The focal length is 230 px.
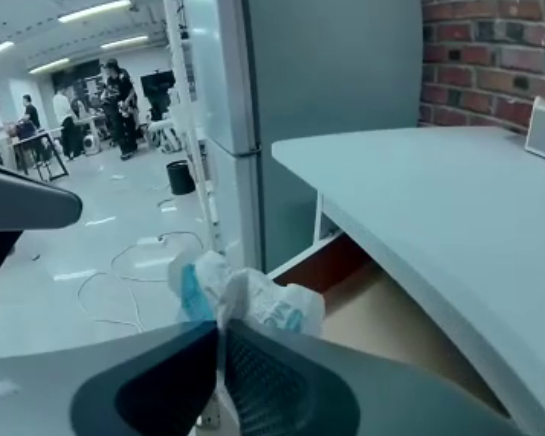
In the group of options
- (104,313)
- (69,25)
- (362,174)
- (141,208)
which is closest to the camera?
(362,174)

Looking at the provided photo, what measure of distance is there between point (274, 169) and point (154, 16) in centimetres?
430.7

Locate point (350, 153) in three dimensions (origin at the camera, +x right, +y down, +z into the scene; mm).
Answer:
(84, -68, 242)

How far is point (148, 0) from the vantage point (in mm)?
2475

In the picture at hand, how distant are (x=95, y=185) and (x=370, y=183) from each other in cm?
272.9

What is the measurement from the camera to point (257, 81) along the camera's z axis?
38.1 cm

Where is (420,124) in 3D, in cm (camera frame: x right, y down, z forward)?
(45.4, -27.2, 63.0)

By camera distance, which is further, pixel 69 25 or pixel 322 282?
pixel 69 25

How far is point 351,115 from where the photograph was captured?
494 millimetres

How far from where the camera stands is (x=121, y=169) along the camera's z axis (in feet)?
7.77

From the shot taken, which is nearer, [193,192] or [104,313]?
[104,313]

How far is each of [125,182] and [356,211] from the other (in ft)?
8.14

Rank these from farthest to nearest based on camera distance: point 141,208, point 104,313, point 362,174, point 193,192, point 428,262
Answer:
1. point 193,192
2. point 141,208
3. point 104,313
4. point 362,174
5. point 428,262

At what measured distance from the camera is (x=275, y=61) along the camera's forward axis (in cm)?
37.5

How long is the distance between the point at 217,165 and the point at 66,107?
4.22 m

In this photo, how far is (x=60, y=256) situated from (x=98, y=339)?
0.80 metres

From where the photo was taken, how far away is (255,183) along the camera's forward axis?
0.48 metres

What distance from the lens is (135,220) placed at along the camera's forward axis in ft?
4.79

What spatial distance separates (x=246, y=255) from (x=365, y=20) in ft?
1.97

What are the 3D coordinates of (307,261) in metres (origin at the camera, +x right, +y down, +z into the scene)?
(0.051, 0.061, 0.329)

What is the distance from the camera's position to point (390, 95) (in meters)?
0.51

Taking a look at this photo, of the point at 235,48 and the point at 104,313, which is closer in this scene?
the point at 235,48

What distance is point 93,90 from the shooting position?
9.435ft
